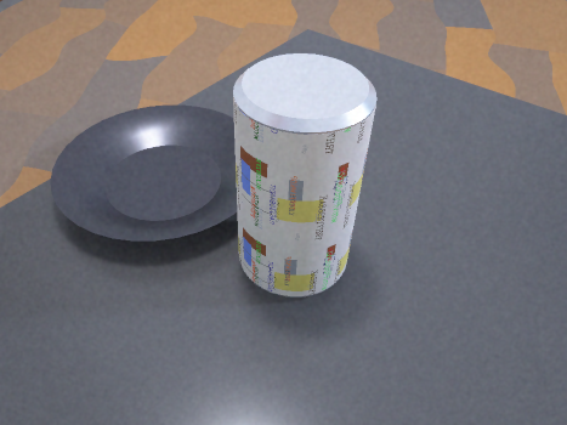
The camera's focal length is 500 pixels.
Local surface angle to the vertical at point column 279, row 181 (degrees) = 0
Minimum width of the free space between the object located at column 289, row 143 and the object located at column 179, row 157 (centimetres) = 0.6
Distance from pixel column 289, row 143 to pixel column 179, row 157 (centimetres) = 18.1
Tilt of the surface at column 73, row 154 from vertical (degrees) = 62
